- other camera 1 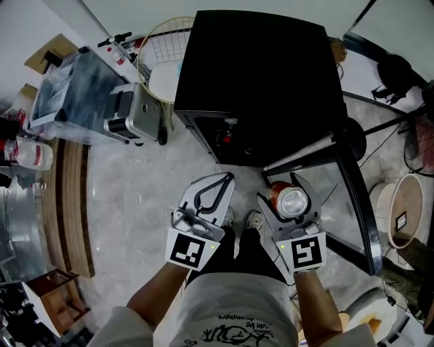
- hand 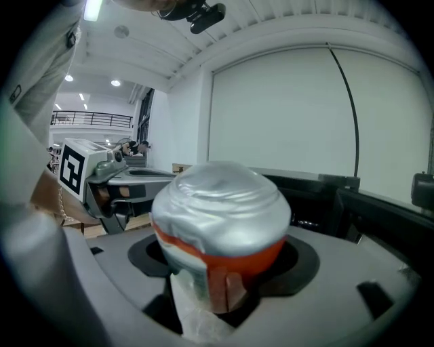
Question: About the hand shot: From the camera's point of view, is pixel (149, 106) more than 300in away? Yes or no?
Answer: No.

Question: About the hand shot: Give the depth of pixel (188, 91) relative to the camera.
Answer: 55.4in.

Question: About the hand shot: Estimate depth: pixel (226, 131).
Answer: 49.5in.

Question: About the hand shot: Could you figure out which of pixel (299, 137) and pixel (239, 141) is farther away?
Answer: Pixel (239, 141).

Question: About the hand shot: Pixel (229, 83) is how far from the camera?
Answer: 45.3in.

